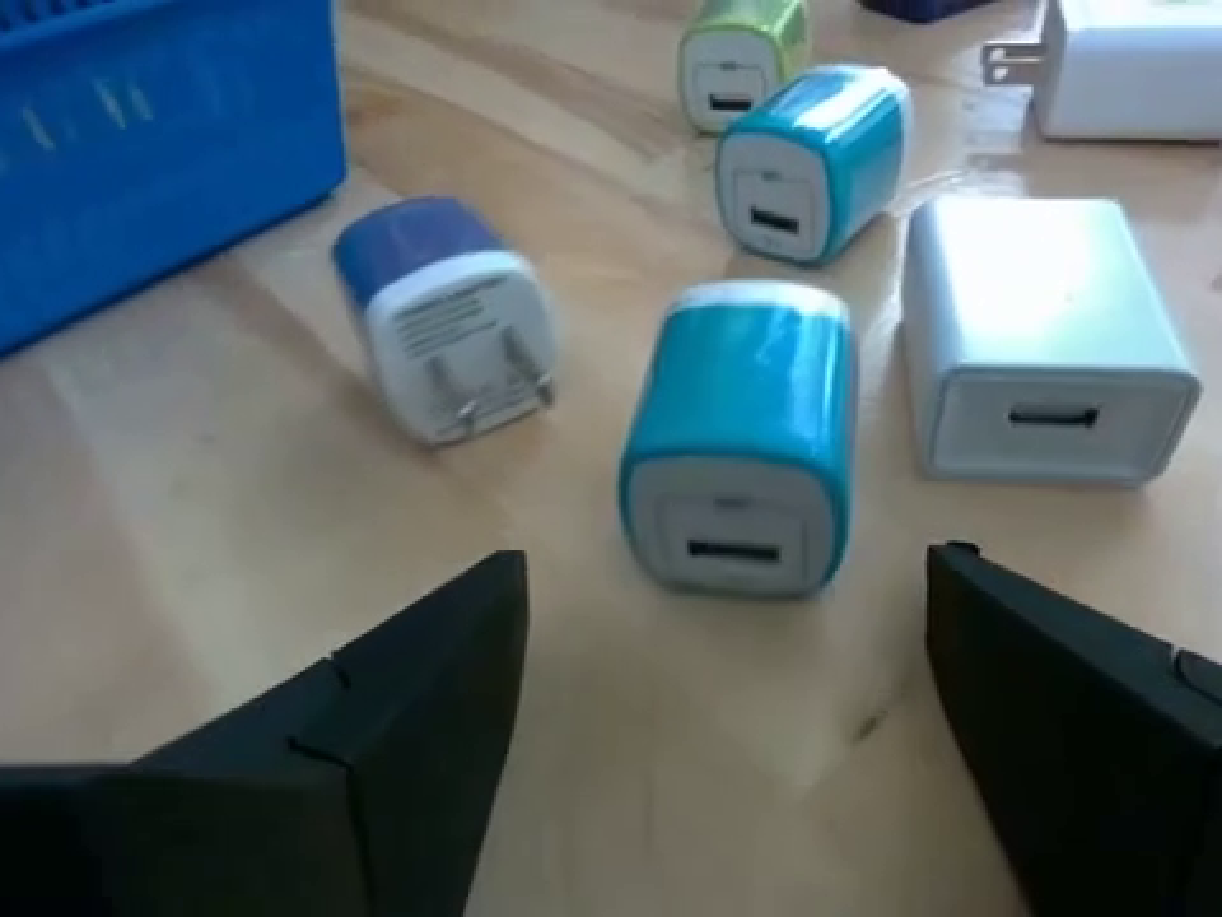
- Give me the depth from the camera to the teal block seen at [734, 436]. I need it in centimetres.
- 9.8 centimetres
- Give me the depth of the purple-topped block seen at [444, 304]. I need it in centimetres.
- 12.8 centimetres
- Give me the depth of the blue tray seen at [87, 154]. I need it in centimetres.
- 16.6 centimetres
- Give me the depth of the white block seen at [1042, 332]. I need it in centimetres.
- 11.7 centimetres
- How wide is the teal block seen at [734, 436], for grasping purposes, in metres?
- 0.027 metres
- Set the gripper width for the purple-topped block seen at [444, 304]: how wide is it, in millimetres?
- 29 millimetres
